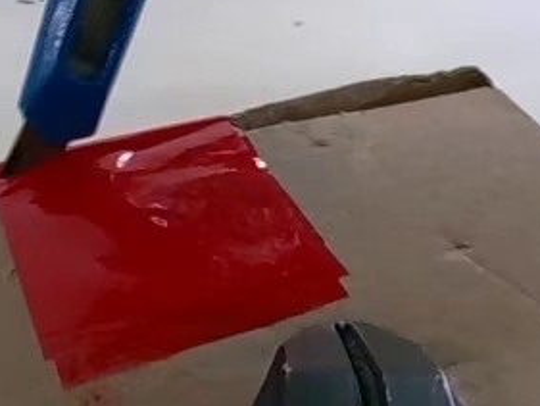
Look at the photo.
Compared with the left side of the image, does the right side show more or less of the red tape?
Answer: Less.
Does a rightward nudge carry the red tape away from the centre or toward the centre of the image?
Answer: Toward the centre.
